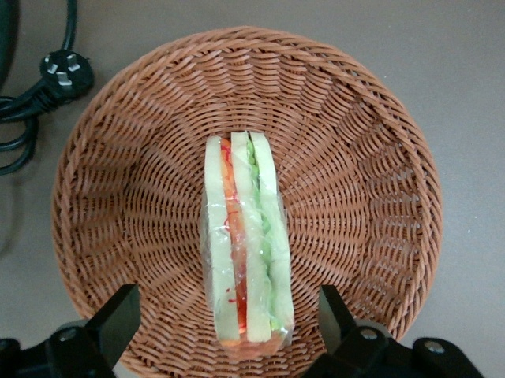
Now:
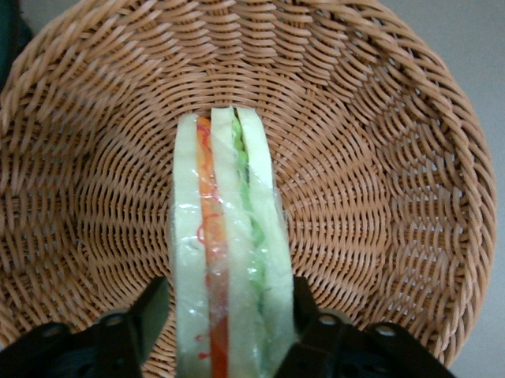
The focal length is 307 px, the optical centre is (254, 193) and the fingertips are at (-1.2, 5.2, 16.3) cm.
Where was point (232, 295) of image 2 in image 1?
[249, 264]
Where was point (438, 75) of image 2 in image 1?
[398, 112]
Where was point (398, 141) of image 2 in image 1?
[373, 157]
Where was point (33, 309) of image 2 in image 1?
[95, 282]
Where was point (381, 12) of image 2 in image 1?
[356, 67]
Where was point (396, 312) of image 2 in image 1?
[372, 289]
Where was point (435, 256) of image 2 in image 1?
[401, 245]
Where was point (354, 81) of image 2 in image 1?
[339, 112]
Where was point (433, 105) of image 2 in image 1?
[394, 134]
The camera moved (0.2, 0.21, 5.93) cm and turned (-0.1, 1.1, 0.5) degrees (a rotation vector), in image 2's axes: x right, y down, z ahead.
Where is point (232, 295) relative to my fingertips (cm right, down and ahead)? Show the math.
In image 1: (249, 264)
Lens distortion: small
Corrected for the turn = (249, 264) rotated by (0.1, -1.1, -0.5) degrees = (244, 264)
Shift in y = 264 − 295 = -31 px
Pixels from centre = 264 − 193 = 71 px
Depth = (focal length × move down − pixels from centre × move ahead) / shift = (307 × 0.21 − 71 × 5.93) / (-31) = (64.47 − 421.03) / (-31) = -356.56 / (-31) = 11.5 cm
Right of the camera = (x − centre x) × depth / focal length = (232 − 254) × 11.5 / 307 = -0.8 cm
Down from the camera = (y − centre y) × depth / focal length = (295 − 193) × 11.5 / 307 = 3.8 cm
From the fingertips = (right, down, depth) − fingertips = (-0.8, 3.8, 11.5) − (-1.2, 5.2, 16.3) = (0.4, -1.4, -4.8) cm
Would the fingertips close on that exact spot? no
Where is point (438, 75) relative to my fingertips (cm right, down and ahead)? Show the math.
In image 1: (398, 112)
Lens distortion: small
Corrected for the turn = (398, 112) rotated by (0.1, -1.1, -0.5) degrees = (390, 111)
Shift in x = 390 − 438 = -48 px
Pixels from centre = 390 − 254 = 136 px
Depth = (focal length × move right − pixels from centre × move ahead) / shift = (307 × 0.2 − 136 × 5.93) / (-48) = (61.4 − 806.48) / (-48) = -745.08 / (-48) = 15.5 cm
Right of the camera = (x − centre x) × depth / focal length = (438 − 254) × 15.5 / 307 = 9.3 cm
Down from the camera = (y − centre y) × depth / focal length = (75 − 193) × 15.5 / 307 = -6.0 cm
From the fingertips = (right, down, depth) − fingertips = (9.3, -6.0, 15.5) − (-1.2, 5.2, 16.3) = (10.5, -11.2, -0.8) cm
Would the fingertips close on that exact spot? no
